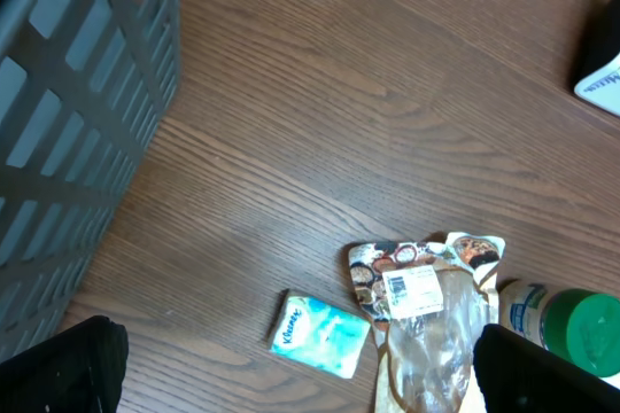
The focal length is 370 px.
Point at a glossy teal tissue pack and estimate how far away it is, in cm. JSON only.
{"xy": [319, 333], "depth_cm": 31.0}
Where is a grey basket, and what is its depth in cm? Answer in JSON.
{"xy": [51, 86], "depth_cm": 12.4}
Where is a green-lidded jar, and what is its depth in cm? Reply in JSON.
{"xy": [574, 320], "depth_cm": 28.9}
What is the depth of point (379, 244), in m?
0.332
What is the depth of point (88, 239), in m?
0.270
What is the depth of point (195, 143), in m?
0.332
